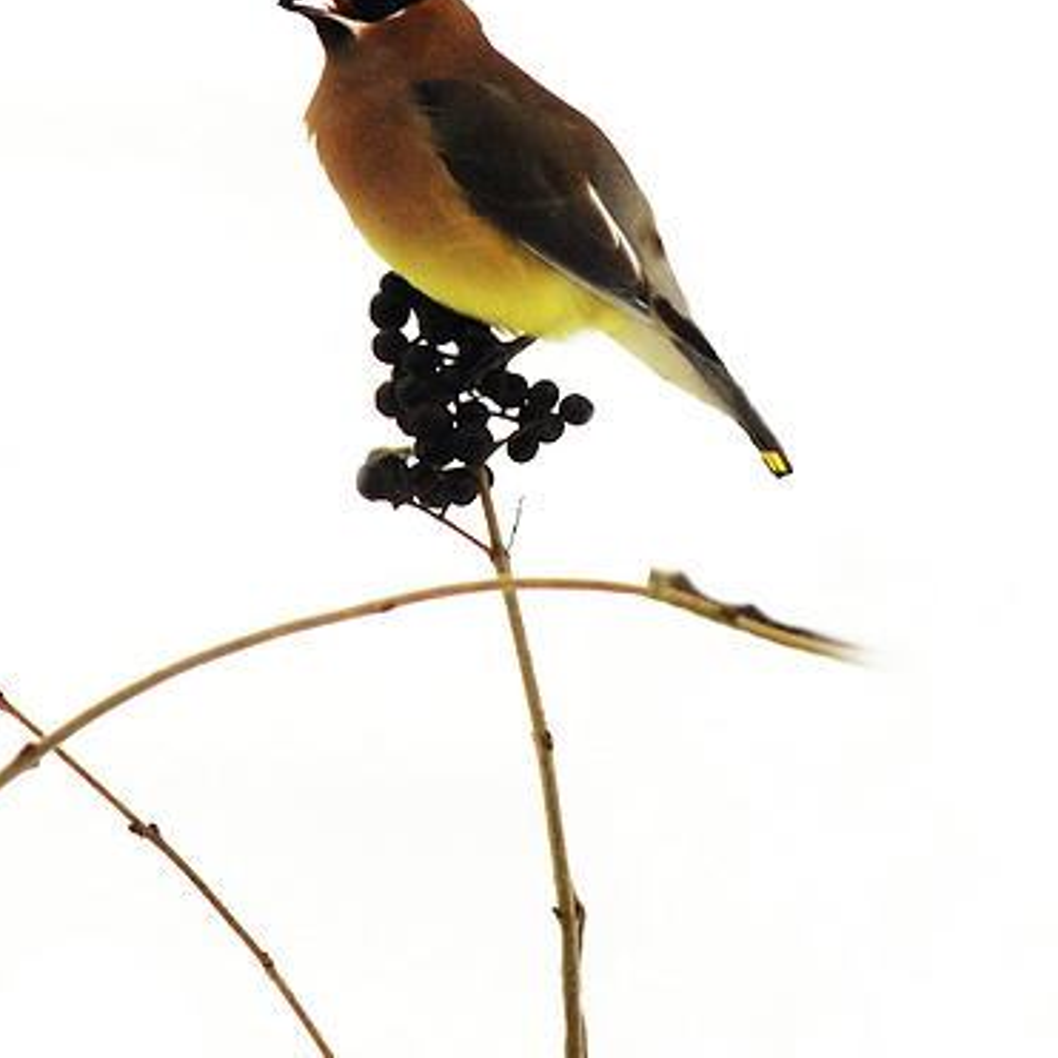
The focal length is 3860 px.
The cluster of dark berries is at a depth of 812 millimetres.
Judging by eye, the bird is 844 millimetres from the camera.
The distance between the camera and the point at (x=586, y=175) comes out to 875 millimetres.
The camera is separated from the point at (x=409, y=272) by 838 millimetres.
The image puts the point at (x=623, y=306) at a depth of 864 millimetres.
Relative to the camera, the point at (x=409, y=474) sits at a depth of 796 millimetres.
